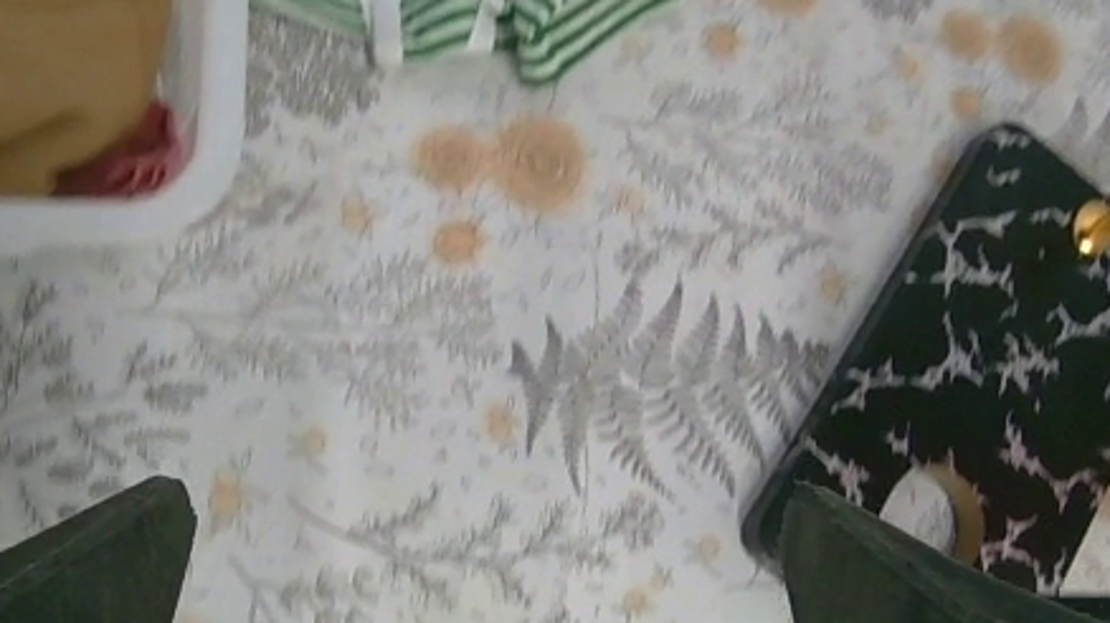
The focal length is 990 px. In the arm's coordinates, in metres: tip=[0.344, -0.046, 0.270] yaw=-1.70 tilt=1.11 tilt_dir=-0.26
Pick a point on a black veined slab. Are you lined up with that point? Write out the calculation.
Black veined slab: pixel (999, 350)
Where the gripper would land if lowered vertically: (327, 560)
Error right in the picture ≈ 0.307 m
Error up in the picture ≈ 0.096 m
Picture right, in the arm's axes = (cos(yaw), sin(yaw)) = (cos(-1.70), sin(-1.70)) = (-0.129, -0.992)
Picture up, in the arm's axes = (-sin(yaw), cos(yaw)) = (0.992, -0.129)
Move = error right * picture right + error up * picture up = 0.307 * (-0.129, -0.992) + 0.096 * (0.992, -0.129) = (0.056, -0.317) m
Goal = tip + move = (0.344, -0.046) + (0.056, -0.317) = (0.400, -0.363) m
Distance to move = sqrt(0.056^2 + (-0.317)^2) = 0.322 m
Lined up (within 0.02 m)? 0.322 >= 0.02, so no
